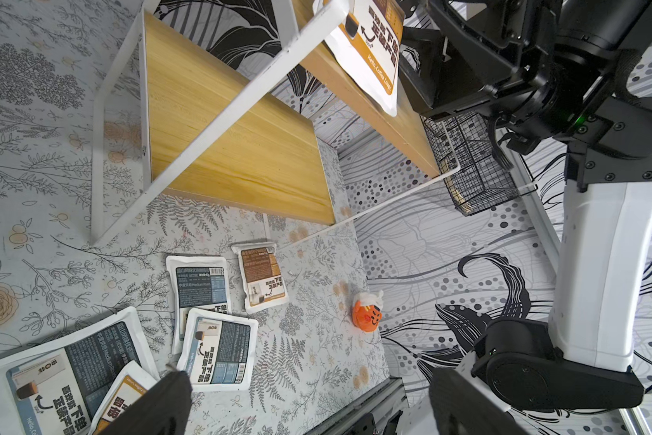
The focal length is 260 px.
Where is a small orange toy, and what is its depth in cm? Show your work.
Location: (365, 313)
Endpoints: (352, 309), (381, 312)
Size in pixels = √((381 − 352)² + (312 − 309)²) = 29 px
Real size ≈ 7.4 cm
Depth = focal length × real size / size in pixels = 260 × 7.4 / 29 = 66.3 cm
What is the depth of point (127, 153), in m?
0.385
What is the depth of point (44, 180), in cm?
30.3
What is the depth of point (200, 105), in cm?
29.9
